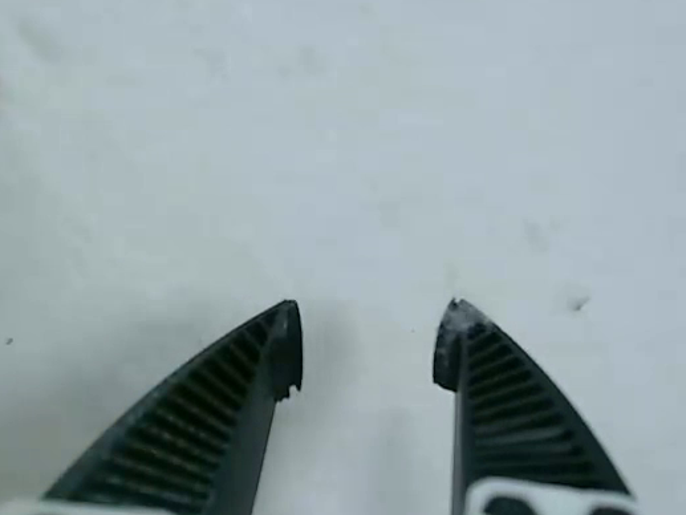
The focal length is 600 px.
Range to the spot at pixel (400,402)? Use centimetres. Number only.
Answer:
16.3
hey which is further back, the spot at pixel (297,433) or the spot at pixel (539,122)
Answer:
spot at pixel (539,122)
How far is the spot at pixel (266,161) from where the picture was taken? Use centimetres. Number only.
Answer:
16.6
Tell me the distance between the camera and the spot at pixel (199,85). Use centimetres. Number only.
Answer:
16.9
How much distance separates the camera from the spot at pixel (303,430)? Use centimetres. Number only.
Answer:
15.7
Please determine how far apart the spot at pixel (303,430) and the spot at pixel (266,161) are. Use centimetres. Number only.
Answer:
7.4
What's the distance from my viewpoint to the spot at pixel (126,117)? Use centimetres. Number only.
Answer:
16.5
